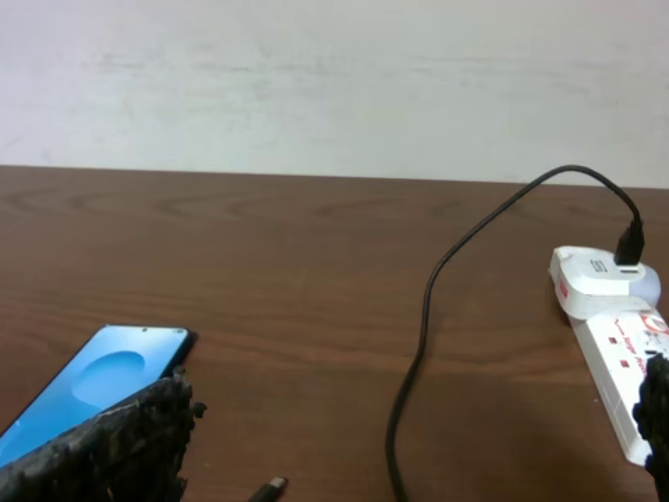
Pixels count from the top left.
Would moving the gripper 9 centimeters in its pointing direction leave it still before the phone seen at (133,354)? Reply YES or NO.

YES.

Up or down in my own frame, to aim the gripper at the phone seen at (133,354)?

The gripper should go down.

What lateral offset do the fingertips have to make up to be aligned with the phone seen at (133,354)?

Roughly 19.1 centimeters left.

